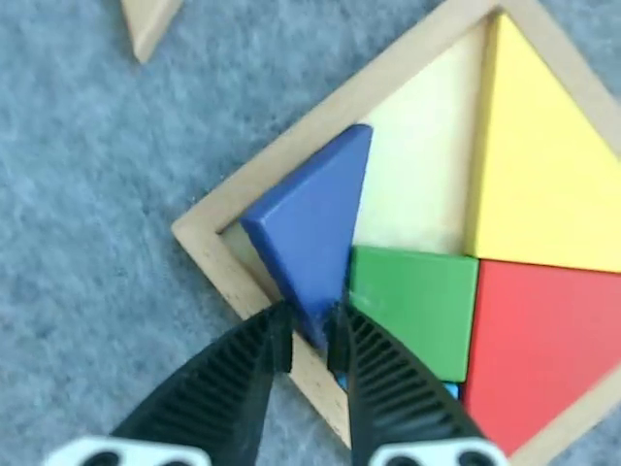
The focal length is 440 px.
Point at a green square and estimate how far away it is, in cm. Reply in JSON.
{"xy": [412, 296], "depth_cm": 12.6}
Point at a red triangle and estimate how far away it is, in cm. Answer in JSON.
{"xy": [543, 349], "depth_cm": 12.8}
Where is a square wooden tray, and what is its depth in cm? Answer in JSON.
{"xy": [206, 255], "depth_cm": 12.6}
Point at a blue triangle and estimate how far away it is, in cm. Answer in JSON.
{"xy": [310, 224], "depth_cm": 11.7}
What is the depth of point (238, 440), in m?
0.080
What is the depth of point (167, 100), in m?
0.132
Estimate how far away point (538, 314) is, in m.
0.128
